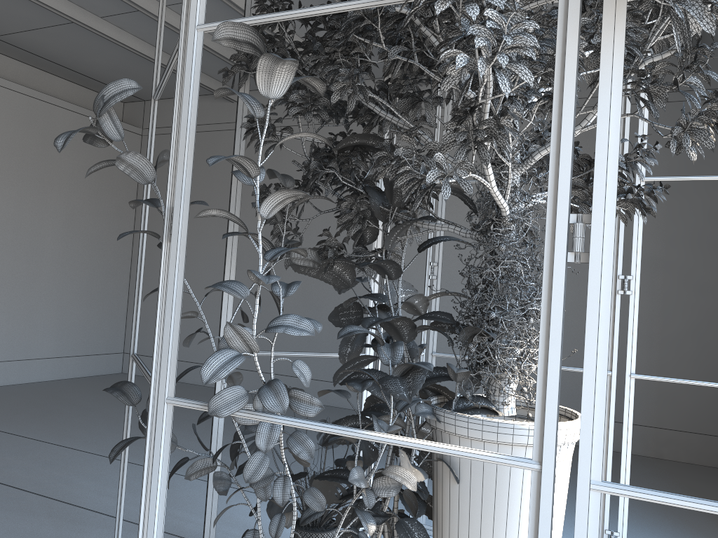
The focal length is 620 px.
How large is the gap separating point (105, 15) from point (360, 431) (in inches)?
264

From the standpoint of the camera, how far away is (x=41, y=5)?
628 centimetres

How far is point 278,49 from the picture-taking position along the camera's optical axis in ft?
8.67

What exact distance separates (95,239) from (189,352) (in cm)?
217

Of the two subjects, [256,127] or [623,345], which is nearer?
[256,127]

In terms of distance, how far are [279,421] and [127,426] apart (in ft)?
3.98

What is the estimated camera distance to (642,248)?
6653mm

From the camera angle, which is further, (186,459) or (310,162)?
(310,162)

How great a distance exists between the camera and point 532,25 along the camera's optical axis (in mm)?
1408

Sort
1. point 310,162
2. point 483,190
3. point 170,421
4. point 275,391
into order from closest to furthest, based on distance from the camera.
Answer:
point 275,391 < point 170,421 < point 310,162 < point 483,190

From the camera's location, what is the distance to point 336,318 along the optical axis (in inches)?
115

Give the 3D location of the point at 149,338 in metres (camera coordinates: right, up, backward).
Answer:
(-3.21, -1.06, -9.54)

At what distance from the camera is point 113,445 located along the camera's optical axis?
217 inches

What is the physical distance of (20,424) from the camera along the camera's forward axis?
6033 millimetres

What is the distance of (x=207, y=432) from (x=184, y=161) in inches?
192

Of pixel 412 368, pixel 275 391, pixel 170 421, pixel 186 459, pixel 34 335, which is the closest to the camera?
pixel 275 391

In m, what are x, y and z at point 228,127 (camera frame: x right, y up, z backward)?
(-1.91, 2.09, -9.15)

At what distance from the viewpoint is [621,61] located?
4.44 feet

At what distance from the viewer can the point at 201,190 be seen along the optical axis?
9.29m

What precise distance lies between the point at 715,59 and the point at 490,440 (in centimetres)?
613

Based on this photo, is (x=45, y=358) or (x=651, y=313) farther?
(x=45, y=358)

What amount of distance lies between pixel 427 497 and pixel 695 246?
5.35 meters

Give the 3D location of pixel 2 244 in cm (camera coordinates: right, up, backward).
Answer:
(-451, 31, -786)
